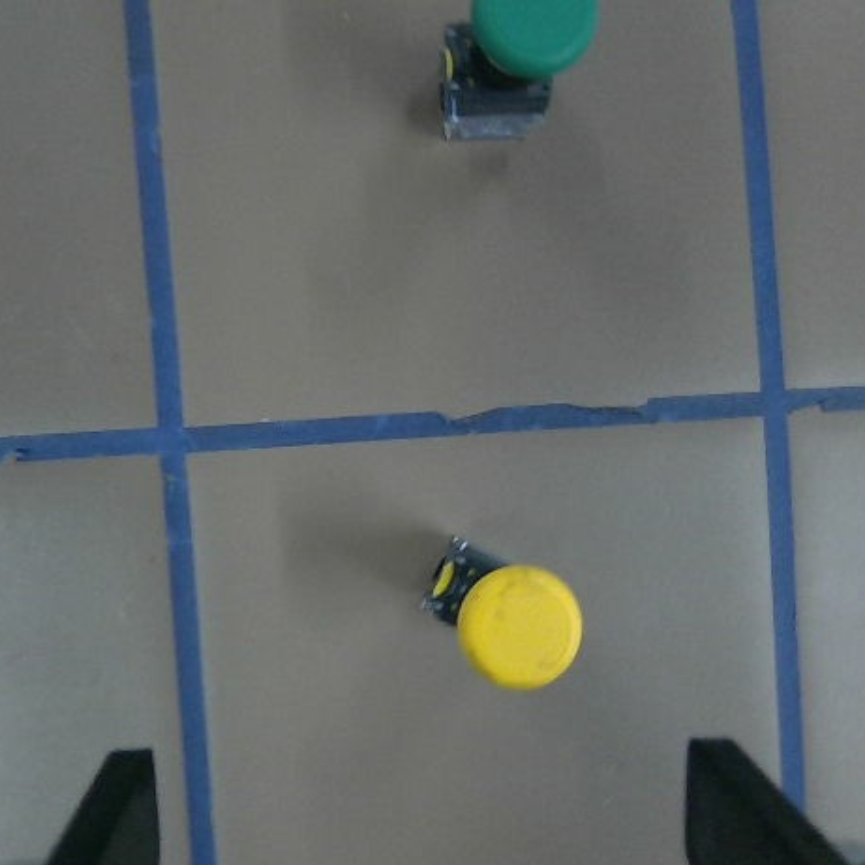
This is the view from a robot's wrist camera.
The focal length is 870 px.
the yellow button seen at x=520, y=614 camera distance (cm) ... 27
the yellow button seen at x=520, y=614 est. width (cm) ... 4
